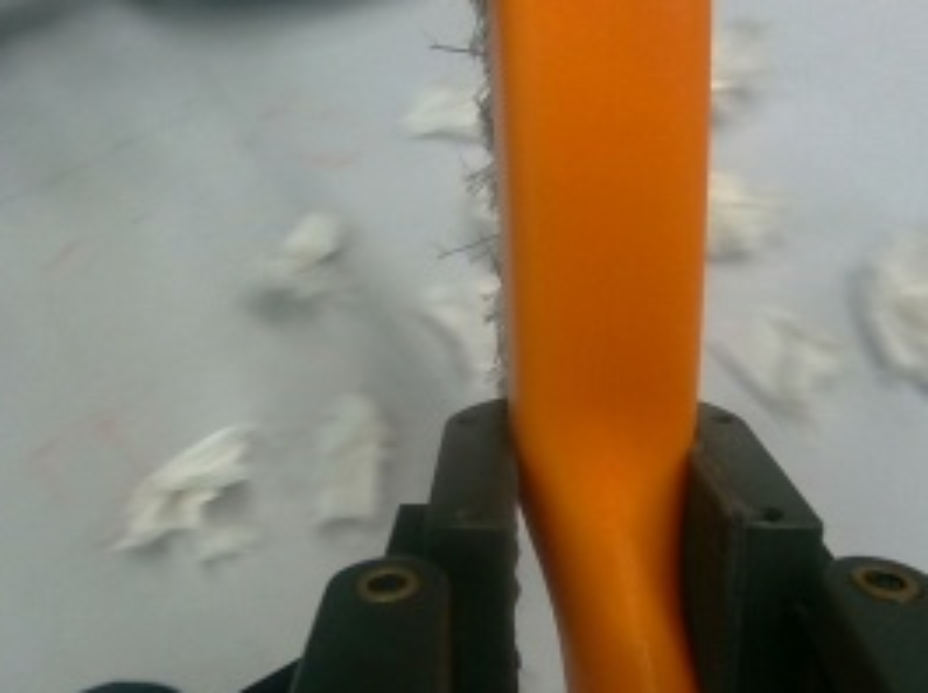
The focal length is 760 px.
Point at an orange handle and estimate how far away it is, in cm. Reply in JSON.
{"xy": [597, 61], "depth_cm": 8.0}
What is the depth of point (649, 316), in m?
0.087
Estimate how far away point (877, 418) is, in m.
0.227
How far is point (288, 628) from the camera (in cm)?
21.0
